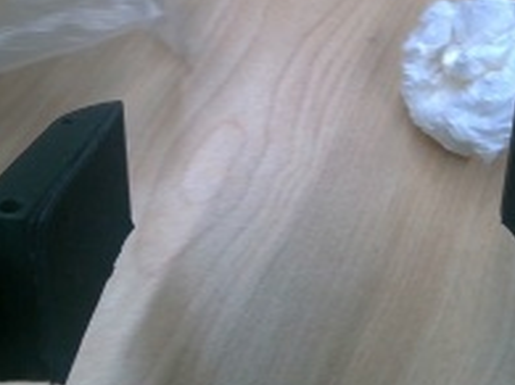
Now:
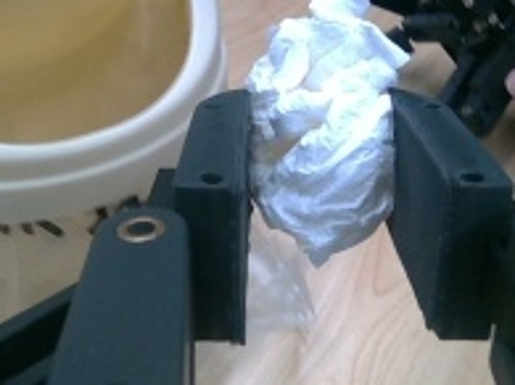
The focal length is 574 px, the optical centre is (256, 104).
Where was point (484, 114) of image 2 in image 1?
out of view
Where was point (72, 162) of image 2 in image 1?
out of view
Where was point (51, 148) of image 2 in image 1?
out of view
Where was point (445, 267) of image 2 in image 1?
on the gripper
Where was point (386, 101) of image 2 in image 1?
moved
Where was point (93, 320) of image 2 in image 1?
on the gripper
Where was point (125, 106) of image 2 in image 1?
out of view
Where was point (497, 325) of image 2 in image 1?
on the gripper
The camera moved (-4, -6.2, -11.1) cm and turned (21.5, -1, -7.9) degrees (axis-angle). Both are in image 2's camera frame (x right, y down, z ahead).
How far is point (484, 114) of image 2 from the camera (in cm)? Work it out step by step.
In image 1: out of view, so can't triangulate
Estimated depth ~ 33.6 cm
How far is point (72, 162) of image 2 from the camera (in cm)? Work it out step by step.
In image 1: out of view, so can't triangulate
Estimated depth ~ 15.1 cm
